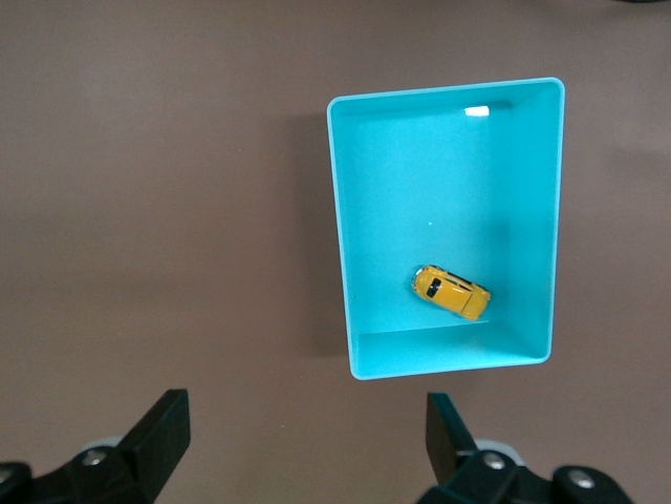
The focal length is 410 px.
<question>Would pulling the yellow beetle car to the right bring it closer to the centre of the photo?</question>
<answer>no</answer>
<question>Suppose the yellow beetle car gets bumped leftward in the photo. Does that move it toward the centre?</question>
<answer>yes</answer>
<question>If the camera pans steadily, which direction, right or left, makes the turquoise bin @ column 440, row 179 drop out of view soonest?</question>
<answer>left</answer>
